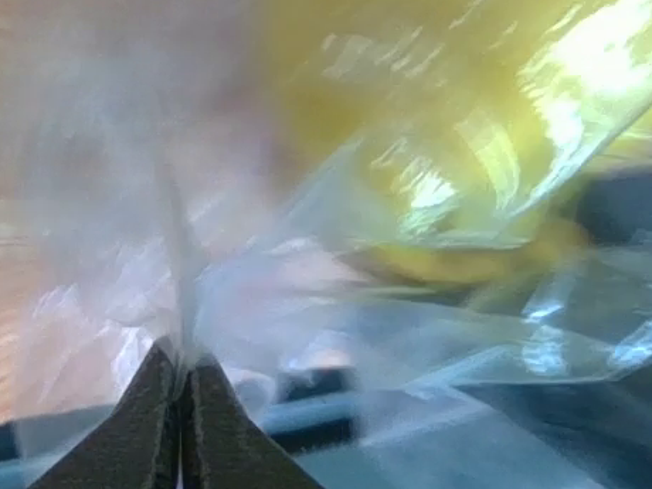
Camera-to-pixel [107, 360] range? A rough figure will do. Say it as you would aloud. Twenty centimetres
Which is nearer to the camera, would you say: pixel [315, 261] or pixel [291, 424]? Pixel [315, 261]
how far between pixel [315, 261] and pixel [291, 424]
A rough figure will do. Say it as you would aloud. Seven centimetres
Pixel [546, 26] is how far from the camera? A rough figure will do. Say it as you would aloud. Twenty centimetres
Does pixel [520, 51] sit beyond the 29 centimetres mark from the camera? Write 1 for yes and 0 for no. 0
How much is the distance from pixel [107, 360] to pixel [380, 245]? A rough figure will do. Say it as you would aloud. Seven centimetres
